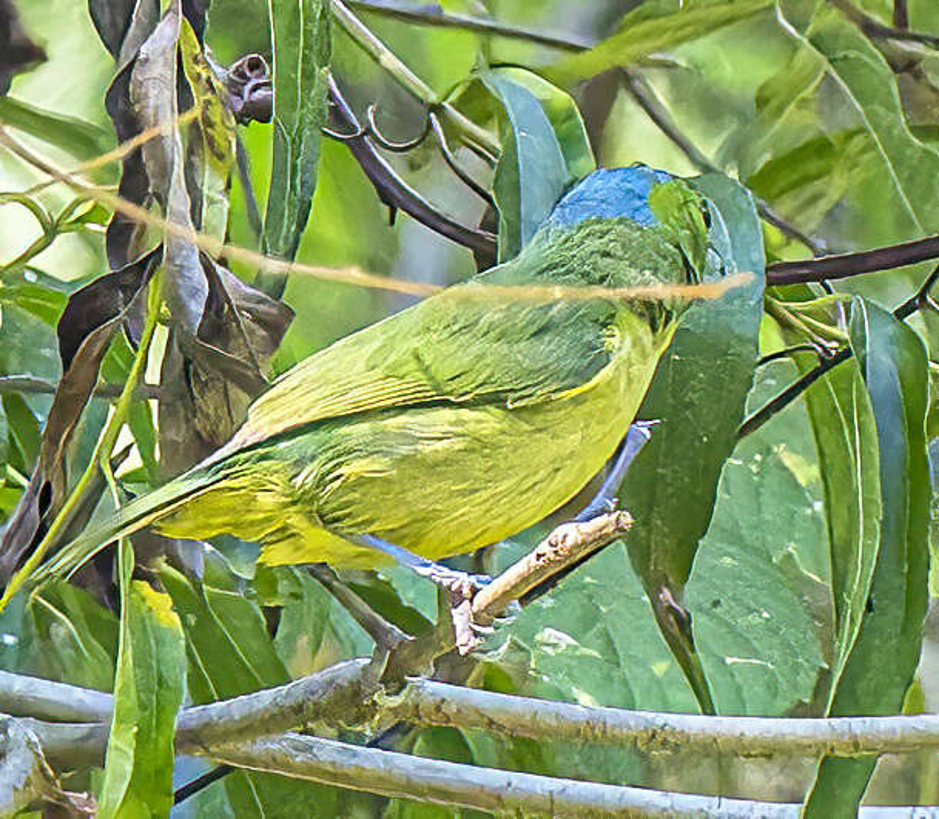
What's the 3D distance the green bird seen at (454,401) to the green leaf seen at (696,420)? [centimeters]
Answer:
4.2 cm
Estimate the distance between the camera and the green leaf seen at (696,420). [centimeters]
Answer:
30.3 cm
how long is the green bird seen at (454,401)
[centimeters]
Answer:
10.4 cm
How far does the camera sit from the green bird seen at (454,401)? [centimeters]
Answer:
28.3 cm
